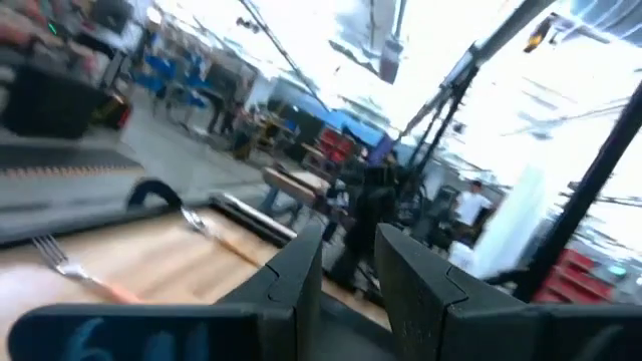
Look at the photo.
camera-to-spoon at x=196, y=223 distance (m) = 0.67
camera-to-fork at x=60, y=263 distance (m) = 0.38
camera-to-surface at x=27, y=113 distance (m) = 2.67
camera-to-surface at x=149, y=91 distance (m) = 4.64
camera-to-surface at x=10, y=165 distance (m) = 2.18
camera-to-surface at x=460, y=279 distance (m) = 0.07
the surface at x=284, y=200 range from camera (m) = 2.09
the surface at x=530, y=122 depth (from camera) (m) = 4.32
